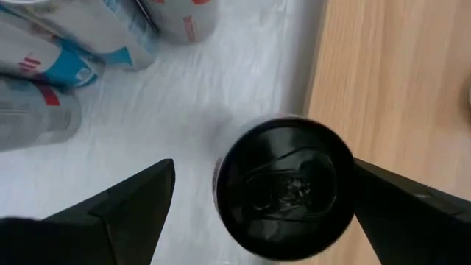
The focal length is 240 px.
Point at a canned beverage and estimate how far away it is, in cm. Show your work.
Location: (40, 110)
Opposite edges: (40, 84), (40, 143)
Size in the image = 143 − 84 = 59 px
Real size ≈ 4.6 cm
Distance from the camera = focal length × real size / size in the image = 240 × 4.6 / 59 = 18.7 cm
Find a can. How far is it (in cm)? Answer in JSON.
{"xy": [184, 18], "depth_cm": 17.1}
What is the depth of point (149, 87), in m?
0.234
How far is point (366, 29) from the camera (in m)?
0.205
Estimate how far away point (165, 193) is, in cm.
9.5
